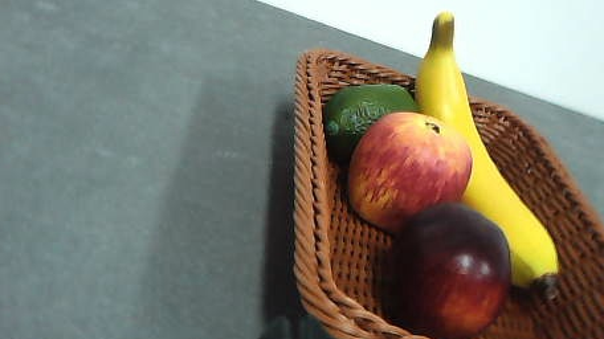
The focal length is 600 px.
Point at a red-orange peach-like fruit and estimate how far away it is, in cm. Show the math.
Location: (405, 170)
Edges: (378, 226), (437, 123)
Size in the image = sqrt((437 - 378)^2 + (226 - 123)^2) = 119 px
Real size ≈ 7.0 cm
Distance = focal length * real size / size in the image = 600 * 7.0 / 119 = 35.3 cm
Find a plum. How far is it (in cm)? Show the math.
Location: (454, 270)
Edges: (394, 272), (510, 272)
Size in the image = 510 - 394 = 116 px
Real size ≈ 5.3 cm
Distance = focal length * real size / size in the image = 600 * 5.3 / 116 = 27.4 cm
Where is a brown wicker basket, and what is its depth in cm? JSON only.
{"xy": [326, 270], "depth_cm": 23.5}
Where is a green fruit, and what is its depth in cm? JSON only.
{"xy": [362, 115], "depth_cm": 39.0}
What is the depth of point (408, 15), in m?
0.699
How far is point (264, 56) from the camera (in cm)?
56.7
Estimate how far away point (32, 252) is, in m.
0.273
